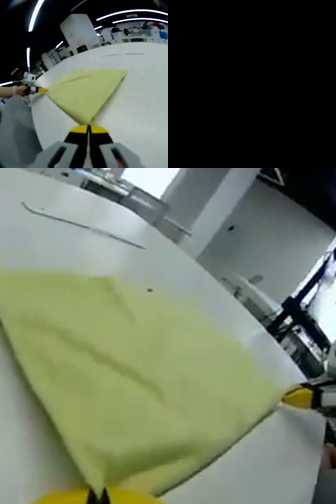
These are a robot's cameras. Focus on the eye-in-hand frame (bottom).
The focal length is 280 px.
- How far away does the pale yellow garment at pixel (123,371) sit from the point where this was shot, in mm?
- Maybe 196mm.
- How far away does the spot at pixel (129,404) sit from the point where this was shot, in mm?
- Maybe 173mm.
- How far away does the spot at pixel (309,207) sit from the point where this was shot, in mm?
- Maybe 4548mm.
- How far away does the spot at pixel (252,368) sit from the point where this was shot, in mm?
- Maybe 430mm.
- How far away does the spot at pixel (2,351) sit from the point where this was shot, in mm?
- Maybe 149mm.
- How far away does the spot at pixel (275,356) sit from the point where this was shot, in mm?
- Maybe 680mm.
